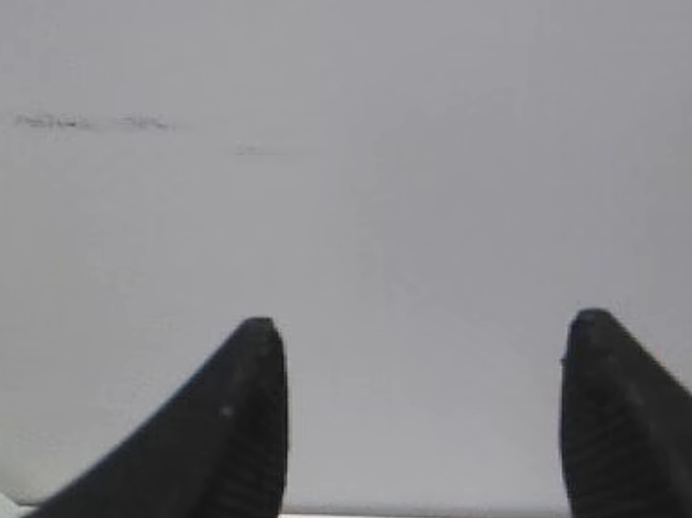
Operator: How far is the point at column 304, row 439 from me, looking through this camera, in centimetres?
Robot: 32.4 cm
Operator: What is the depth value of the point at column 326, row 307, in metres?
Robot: 0.289 m
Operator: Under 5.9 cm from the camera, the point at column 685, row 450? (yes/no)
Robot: No
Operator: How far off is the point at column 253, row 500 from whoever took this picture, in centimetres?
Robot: 10.4 cm
